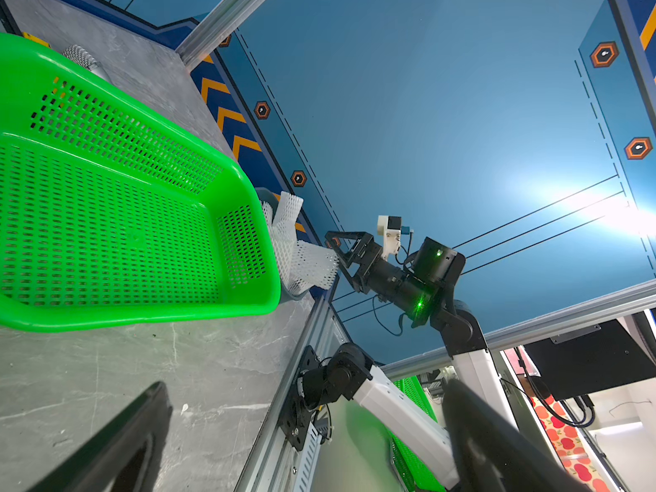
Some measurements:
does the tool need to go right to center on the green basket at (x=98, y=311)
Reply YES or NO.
NO.

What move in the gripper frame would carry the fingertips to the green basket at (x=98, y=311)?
Left by 0.168 m, then down by 0.064 m, then forward by 0.113 m.

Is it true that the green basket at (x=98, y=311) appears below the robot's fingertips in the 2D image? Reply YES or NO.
NO.

